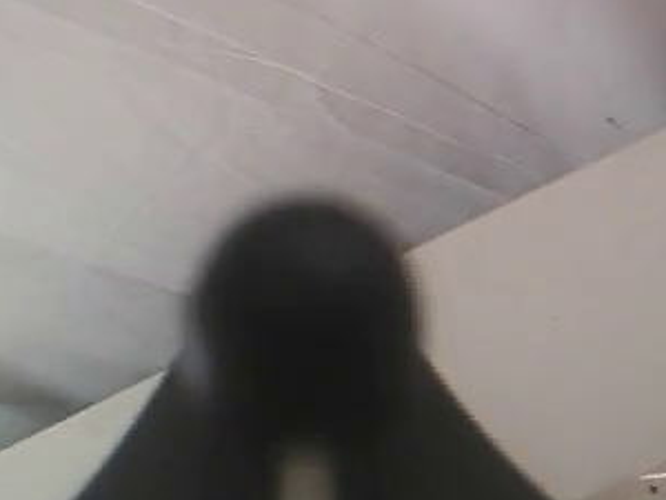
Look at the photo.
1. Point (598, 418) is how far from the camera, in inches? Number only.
19.2
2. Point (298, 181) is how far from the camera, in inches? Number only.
32.3
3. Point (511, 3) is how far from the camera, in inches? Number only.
23.5
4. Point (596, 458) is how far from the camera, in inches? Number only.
18.9
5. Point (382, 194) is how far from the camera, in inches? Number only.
32.2
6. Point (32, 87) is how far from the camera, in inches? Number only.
28.9
